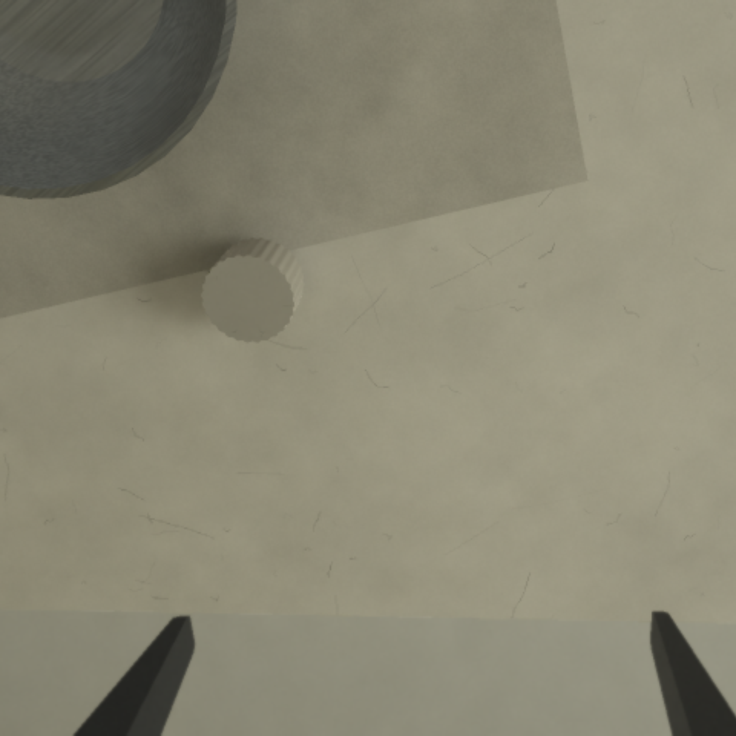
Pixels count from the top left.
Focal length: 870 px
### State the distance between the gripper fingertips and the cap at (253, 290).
Approx. 0.187 meters

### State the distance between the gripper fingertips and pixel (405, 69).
Approx. 0.210 meters

